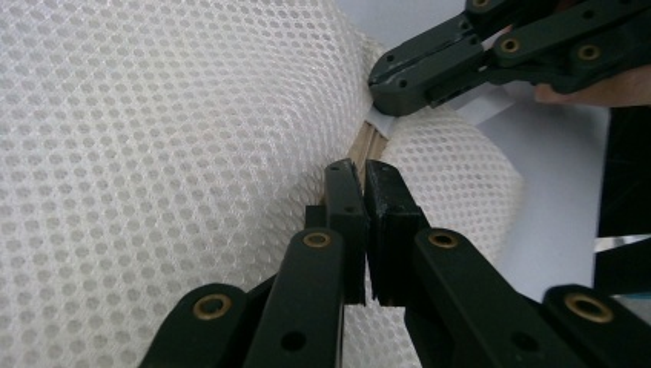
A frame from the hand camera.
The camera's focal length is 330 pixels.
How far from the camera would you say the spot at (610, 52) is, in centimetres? The depth is 10.0 cm.
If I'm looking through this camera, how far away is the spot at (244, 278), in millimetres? The camera is 92 mm from the spot at (244, 278).
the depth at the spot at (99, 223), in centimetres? It's roughly 9.1 cm from the lens.
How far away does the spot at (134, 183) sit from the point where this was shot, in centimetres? Its depth is about 9.7 cm.
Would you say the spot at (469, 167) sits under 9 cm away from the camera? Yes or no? No
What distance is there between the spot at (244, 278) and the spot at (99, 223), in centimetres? approx 4.3 cm
